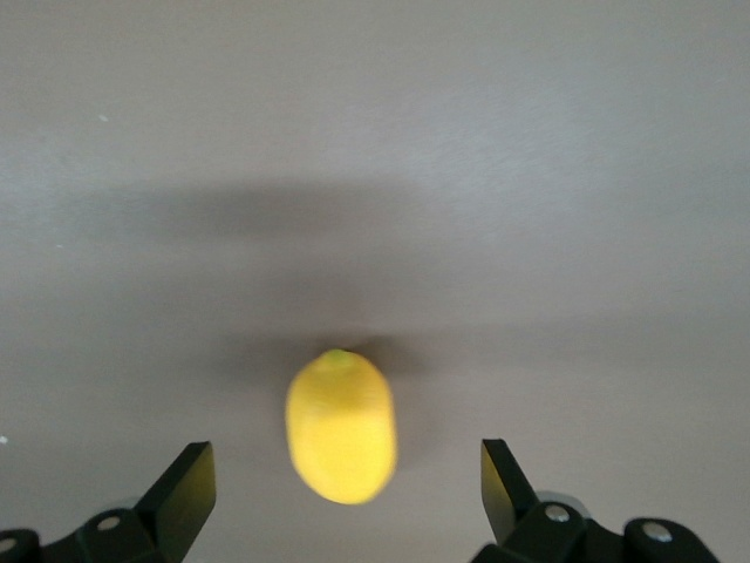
[INFO] grip width for the lemon (centimeters): 5.9
[INFO] est. length of the lemon (centimeters): 8.4
[INFO] the lemon distance from viewpoint (centimeters): 23.3
